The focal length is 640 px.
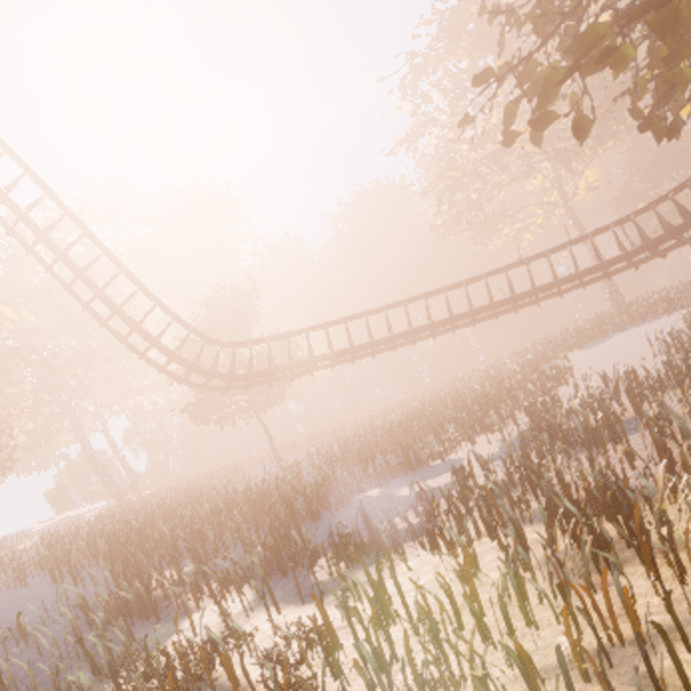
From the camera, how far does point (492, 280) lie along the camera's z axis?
7160 cm

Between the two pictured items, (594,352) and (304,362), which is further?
(594,352)

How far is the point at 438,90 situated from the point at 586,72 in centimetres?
3423

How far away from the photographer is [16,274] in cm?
4275

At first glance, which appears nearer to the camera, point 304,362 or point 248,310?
point 304,362

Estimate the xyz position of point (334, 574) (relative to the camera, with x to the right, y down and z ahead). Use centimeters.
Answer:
(-25, 519, 1389)

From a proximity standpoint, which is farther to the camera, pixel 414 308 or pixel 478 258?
pixel 414 308

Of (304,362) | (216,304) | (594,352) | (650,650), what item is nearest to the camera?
(650,650)

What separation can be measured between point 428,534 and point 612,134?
35057 mm

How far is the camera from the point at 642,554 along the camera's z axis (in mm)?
9136

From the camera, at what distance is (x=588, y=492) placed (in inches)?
462

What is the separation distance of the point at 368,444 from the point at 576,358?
14.0 meters

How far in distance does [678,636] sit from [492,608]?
240 centimetres

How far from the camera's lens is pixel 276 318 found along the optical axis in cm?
6965

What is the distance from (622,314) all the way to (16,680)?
3757 centimetres

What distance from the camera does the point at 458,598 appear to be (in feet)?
34.4

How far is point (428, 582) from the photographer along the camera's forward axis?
1161 cm

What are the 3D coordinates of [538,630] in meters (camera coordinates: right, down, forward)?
(2.66, 3.96, 8.50)

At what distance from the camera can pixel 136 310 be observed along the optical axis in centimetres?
4765

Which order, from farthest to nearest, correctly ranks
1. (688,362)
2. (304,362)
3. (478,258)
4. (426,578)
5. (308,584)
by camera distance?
(478,258) > (304,362) > (688,362) > (308,584) > (426,578)

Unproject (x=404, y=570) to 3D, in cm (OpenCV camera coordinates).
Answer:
(120, 464, 1265)

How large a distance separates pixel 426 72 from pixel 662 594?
41446mm

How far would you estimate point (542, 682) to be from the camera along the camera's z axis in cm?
698
